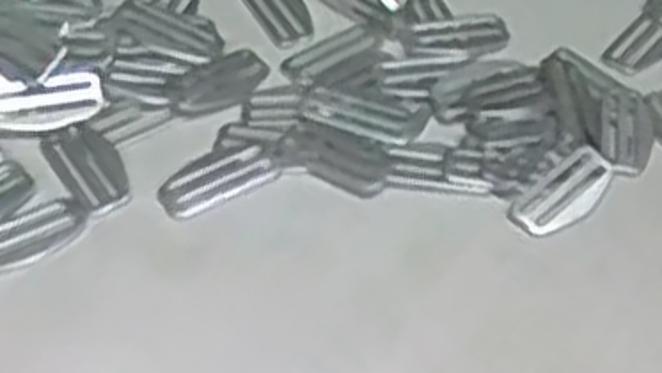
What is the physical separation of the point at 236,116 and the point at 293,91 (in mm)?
33

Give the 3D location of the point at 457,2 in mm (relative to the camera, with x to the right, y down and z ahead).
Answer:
(73, -107, 706)

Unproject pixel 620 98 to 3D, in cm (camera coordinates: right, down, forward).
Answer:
(15.5, -4.7, 64.7)

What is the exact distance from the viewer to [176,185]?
61.0 cm

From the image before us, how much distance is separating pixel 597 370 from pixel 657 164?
125 millimetres

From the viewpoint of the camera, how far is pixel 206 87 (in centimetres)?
65.7

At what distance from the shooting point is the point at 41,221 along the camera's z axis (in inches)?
23.42

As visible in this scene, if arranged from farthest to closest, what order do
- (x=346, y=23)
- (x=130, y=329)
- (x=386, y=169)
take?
(x=346, y=23) → (x=386, y=169) → (x=130, y=329)

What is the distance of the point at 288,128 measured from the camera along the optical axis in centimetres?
63.3

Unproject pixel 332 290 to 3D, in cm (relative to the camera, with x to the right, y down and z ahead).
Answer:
(0.1, 4.8, 57.9)

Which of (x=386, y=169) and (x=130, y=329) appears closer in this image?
(x=130, y=329)

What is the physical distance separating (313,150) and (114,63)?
118 mm

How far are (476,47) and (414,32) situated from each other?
0.121ft

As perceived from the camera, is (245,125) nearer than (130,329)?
No

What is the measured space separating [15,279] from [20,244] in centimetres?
2.1

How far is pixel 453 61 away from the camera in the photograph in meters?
0.670

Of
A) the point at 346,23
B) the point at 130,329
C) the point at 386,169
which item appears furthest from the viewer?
the point at 346,23

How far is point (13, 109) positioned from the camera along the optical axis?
0.636 metres

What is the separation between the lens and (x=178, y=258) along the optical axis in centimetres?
58.1

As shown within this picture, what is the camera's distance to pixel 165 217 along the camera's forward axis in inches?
23.45

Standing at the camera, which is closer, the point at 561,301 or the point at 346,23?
the point at 561,301

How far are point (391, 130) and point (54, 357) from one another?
7.89 inches

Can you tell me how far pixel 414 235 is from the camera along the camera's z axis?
59.7cm
